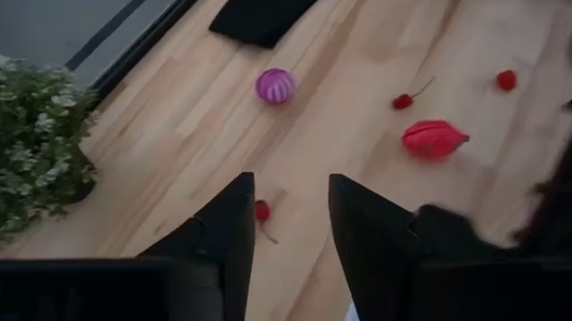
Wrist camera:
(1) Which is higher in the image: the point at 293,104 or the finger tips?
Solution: In the image, the point at 293,104 appears higher than the finger tips.
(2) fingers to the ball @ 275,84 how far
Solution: Looks like 36.4 centimeters.
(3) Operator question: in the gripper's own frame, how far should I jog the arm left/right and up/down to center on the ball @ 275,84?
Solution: It's 0.9 centimeters right and 4.3 centimeters down.
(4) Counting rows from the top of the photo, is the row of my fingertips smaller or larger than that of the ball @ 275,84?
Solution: The row number is larger for the fingertips.
